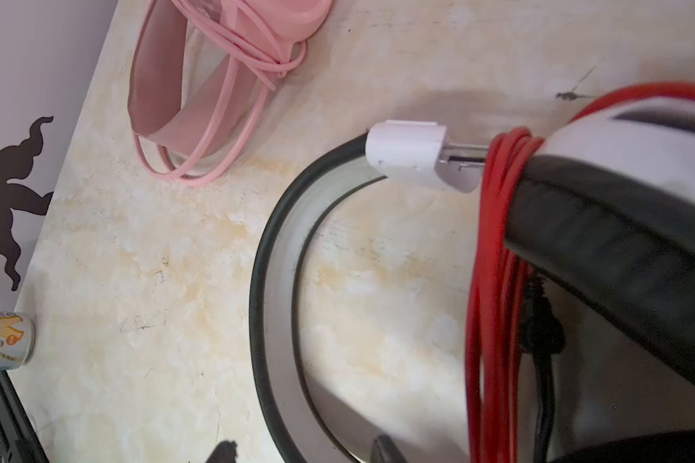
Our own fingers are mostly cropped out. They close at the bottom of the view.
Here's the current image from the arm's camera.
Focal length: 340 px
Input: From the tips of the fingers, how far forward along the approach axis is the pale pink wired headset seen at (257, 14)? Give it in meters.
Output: 0.179 m
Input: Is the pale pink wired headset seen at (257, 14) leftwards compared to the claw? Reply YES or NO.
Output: YES
